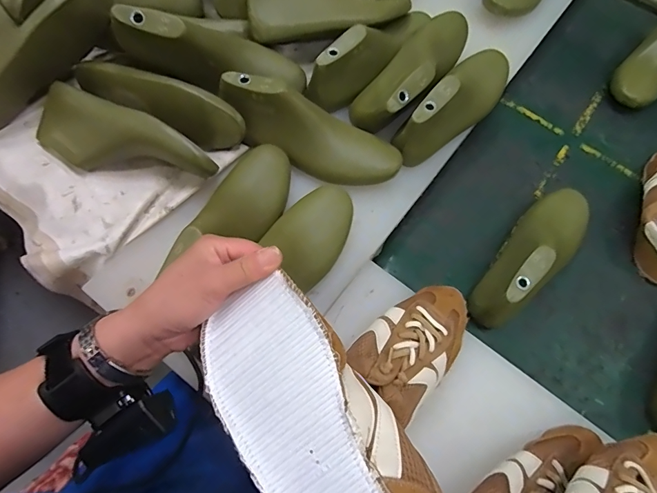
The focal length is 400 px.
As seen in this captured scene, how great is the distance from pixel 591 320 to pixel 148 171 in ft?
2.05

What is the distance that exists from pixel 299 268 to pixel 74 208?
299 mm

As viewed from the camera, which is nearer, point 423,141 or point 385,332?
point 385,332

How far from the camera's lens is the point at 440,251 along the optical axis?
0.57m

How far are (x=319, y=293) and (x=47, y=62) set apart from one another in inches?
18.00

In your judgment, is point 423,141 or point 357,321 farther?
point 423,141

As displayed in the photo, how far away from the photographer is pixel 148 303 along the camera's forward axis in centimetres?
26.6

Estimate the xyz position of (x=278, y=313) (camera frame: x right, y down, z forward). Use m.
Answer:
(-0.034, 0.045, 0.266)

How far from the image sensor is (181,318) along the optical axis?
264 mm

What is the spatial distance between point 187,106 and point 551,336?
555mm

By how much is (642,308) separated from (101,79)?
803 millimetres

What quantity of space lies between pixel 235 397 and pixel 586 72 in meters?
0.84

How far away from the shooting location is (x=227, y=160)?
540 millimetres

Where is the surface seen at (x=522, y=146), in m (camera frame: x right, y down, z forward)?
(0.318, -0.164, 0.671)

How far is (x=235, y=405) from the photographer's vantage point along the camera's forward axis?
0.26 m

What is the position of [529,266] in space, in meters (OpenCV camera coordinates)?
(0.236, 0.024, 0.481)

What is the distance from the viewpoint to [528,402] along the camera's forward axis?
18.27 inches

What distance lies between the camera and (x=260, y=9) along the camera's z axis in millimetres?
543

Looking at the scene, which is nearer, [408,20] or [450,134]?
[450,134]

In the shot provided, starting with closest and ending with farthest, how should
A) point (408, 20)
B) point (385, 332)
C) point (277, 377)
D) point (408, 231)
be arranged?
point (277, 377), point (385, 332), point (408, 231), point (408, 20)

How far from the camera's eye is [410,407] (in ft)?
1.31

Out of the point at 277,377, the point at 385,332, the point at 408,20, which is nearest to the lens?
the point at 277,377

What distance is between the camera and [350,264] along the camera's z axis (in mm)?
501
